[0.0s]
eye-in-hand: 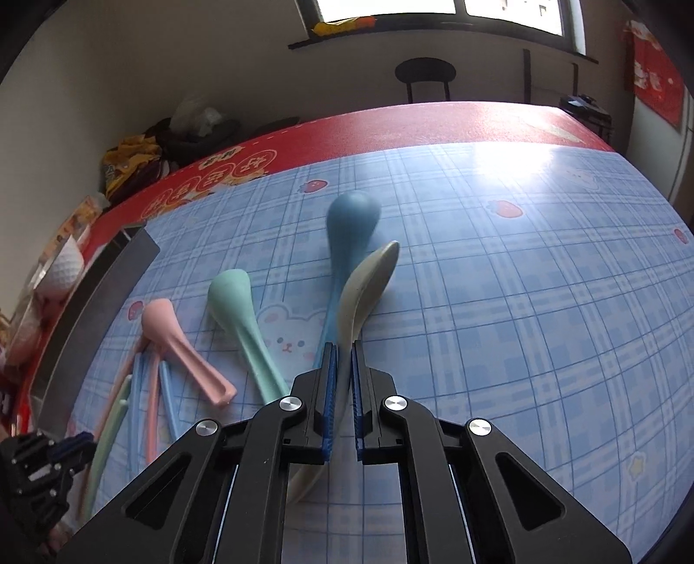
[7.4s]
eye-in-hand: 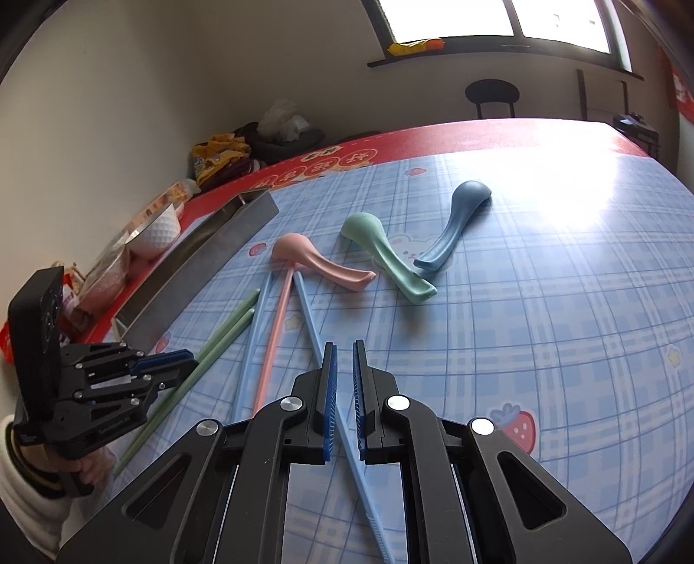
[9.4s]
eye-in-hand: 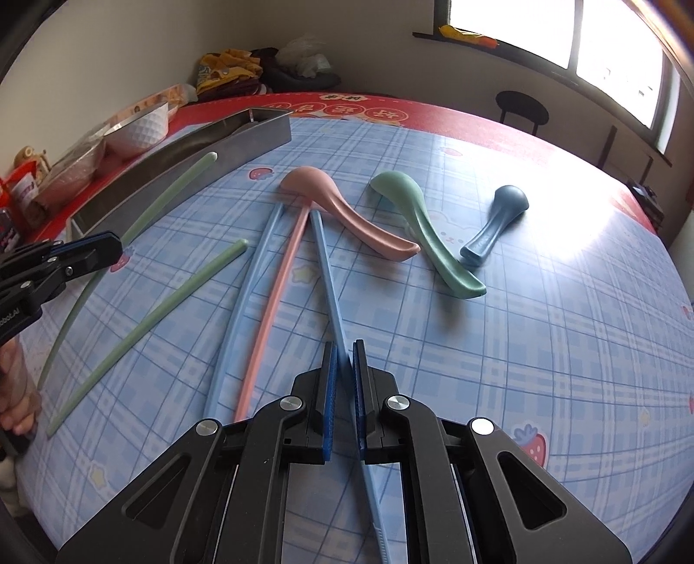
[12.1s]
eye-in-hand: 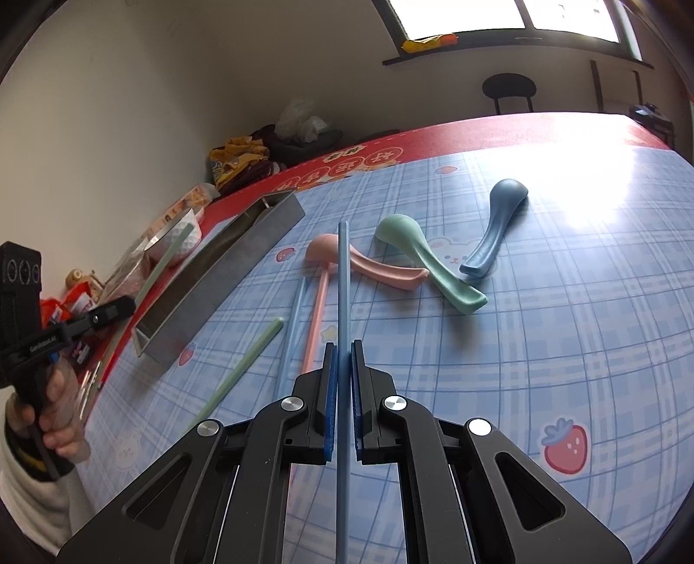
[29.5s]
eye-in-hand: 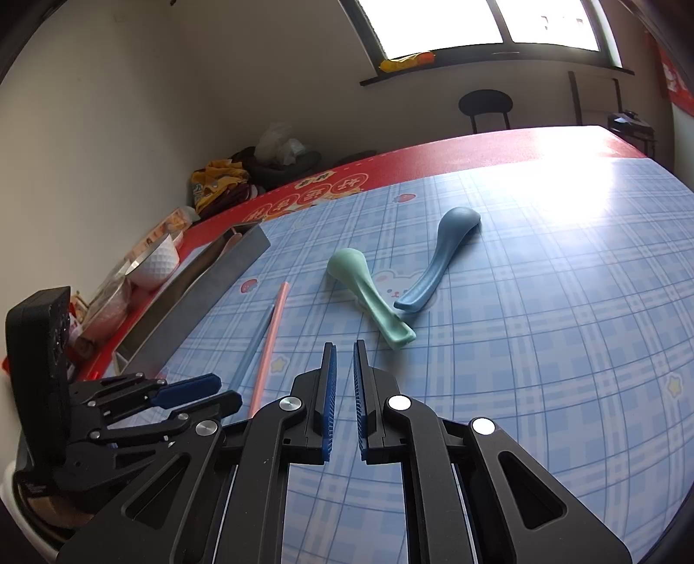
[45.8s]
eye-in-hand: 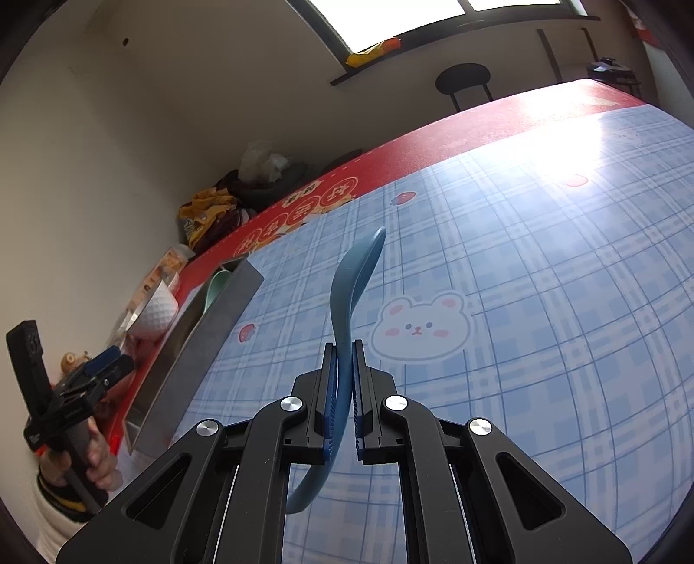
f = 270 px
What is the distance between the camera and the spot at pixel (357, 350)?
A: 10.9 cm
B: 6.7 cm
A
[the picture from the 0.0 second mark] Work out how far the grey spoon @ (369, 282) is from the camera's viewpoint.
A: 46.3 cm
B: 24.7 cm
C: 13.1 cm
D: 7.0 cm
C
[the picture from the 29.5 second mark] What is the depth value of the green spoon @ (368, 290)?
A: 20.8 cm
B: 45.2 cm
A
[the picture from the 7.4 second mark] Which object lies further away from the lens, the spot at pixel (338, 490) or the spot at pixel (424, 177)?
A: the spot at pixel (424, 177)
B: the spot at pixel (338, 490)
A
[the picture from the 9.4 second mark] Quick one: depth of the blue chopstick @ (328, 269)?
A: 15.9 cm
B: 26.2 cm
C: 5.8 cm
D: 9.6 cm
A
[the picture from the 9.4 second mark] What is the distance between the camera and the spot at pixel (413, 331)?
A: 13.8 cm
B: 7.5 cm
A
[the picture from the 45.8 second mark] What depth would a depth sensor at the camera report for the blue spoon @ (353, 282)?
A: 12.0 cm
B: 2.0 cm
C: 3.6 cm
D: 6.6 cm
A
